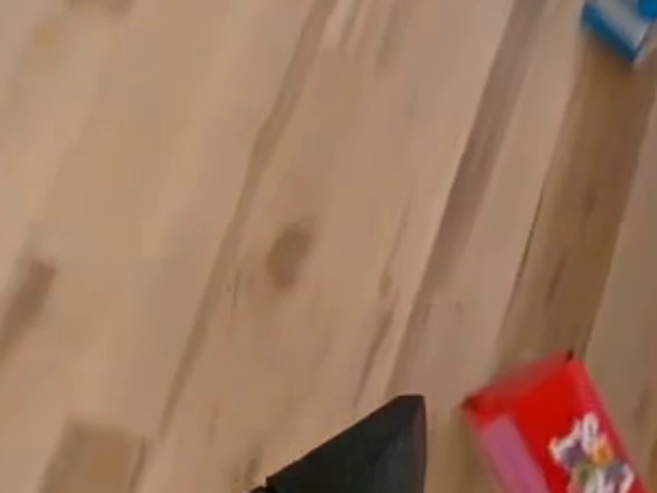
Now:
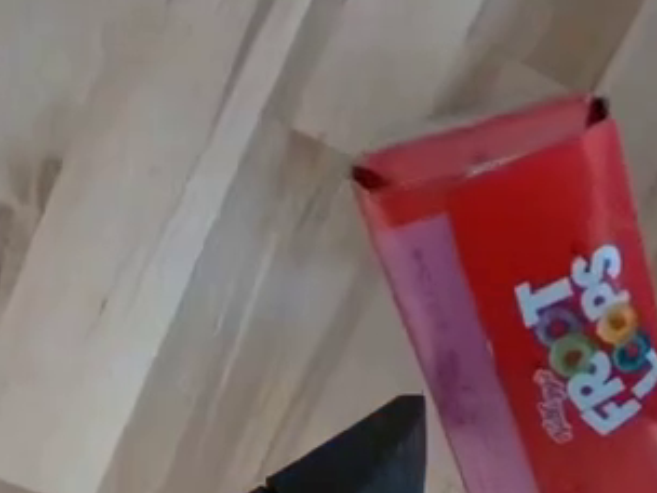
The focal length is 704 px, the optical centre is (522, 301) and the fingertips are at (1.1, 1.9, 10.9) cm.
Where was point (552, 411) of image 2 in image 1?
out of view
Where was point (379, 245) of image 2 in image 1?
[479, 435]
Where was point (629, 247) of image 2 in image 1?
[600, 414]
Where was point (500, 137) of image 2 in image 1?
[528, 374]
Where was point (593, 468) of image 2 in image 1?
out of view
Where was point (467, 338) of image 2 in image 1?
[529, 473]
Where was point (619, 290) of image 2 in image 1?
[600, 436]
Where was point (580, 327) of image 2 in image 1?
[584, 458]
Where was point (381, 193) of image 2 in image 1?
[476, 410]
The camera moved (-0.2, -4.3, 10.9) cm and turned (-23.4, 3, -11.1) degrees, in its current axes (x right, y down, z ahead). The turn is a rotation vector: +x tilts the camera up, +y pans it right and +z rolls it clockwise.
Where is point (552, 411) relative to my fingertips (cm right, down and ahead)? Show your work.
Match in image 1: out of view, so can't triangulate
Depth by eye ≈ 11.0 cm
Right of the camera = (x - centre x) × depth / focal length = (552 - 522) × 11.0 / 704 = 0.5 cm
Down from the camera = (y - centre y) × depth / focal length = (411 - 301) × 11.0 / 704 = 1.7 cm
From the fingertips = (right, down, depth) - fingertips = (0.5, 1.7, 11.0) - (1.1, 1.9, 10.9) = (-0.6, -0.2, 0.1) cm
Would closing now pinch that exact spot? yes
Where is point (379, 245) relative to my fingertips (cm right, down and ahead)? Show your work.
Match in image 1: (479, 435)
Lens distortion: small
Without the rotation = (479, 435) rotated by (23.4, -3, 11.1) degrees = (444, 130)
Shift in y = 130 - 245 = -115 px
Pixels from centre = 130 - 301 = -171 px
Depth = (focal length × move down - pixels from centre × move ahead) / shift = (704 × (-4.3) - (-171) × 10.9) / (-115) = (-3027.2 - (-1863.9)) / (-115) = -1163.3 / (-115) = 10.1 cm
Right of the camera = (x - centre x) × depth / focal length = (379 - 522) × 10.1 / 704 = -2.1 cm
Down from the camera = (y - centre y) × depth / focal length = (245 - 301) × 10.1 / 704 = -0.8 cm
From the fingertips = (right, down, depth) - fingertips = (-2.1, -0.8, 10.1) - (1.1, 1.9, 10.9) = (-3.2, -2.7, -0.8) cm
Would closing now pinch that exact spot? no
